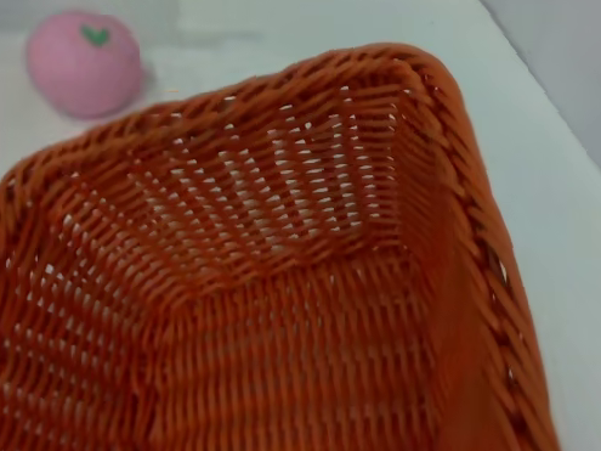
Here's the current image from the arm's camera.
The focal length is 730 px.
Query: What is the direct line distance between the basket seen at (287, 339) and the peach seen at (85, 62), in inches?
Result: The distance is about 8.3 inches.
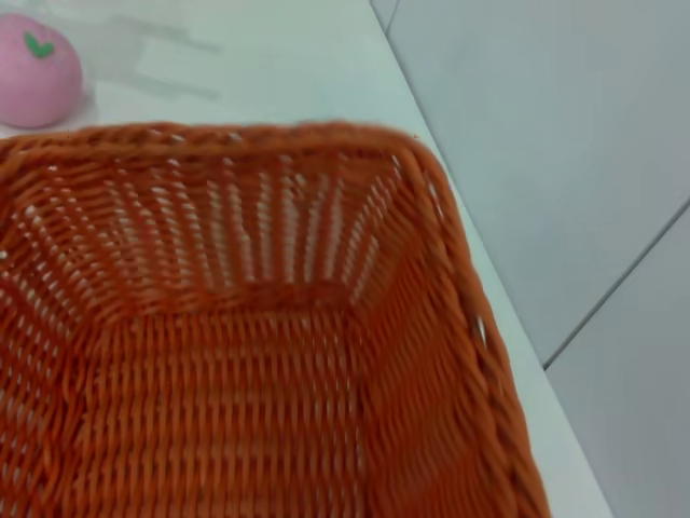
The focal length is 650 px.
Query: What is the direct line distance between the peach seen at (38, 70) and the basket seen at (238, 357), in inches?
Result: The distance is about 8.4 inches.
